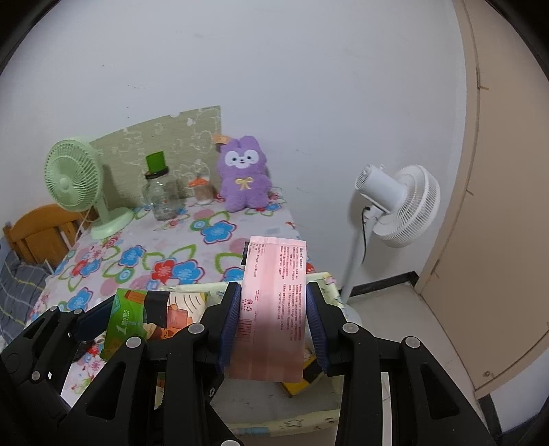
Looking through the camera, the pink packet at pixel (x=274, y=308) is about 11.1 cm away.
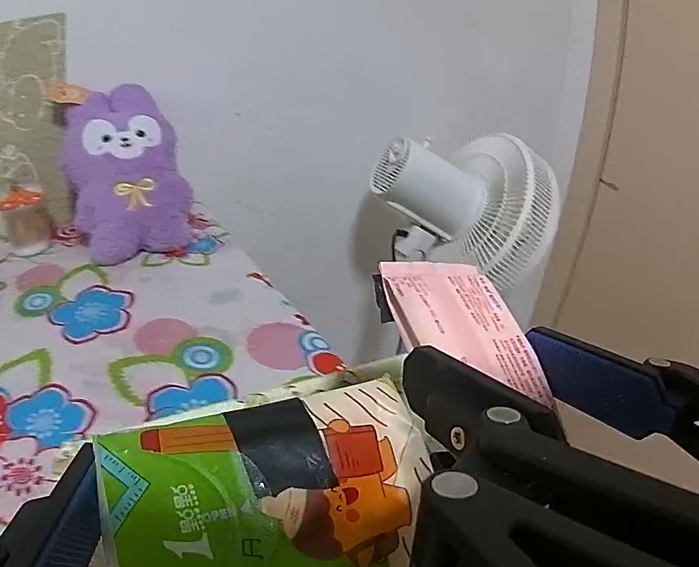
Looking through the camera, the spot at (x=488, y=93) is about 89.1 cm away.
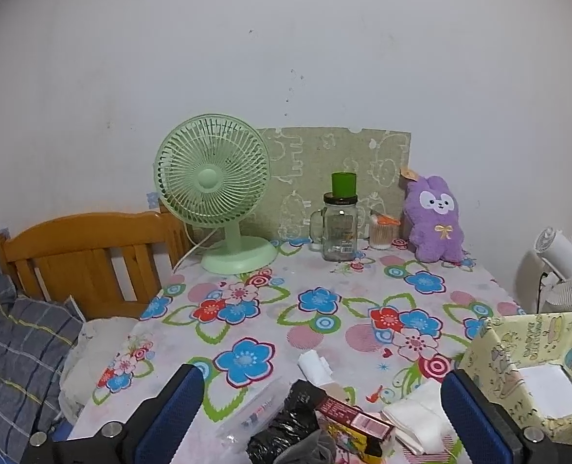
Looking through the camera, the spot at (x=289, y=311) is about 47.4 cm away.
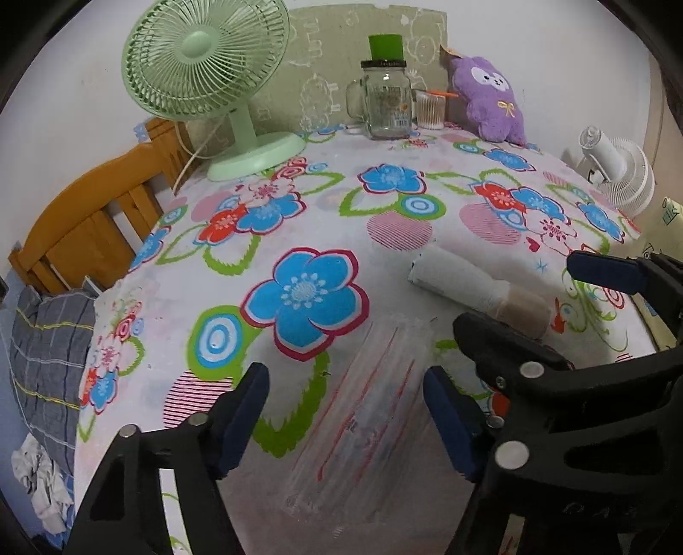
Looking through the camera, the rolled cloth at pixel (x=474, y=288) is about 14.1 cm away.
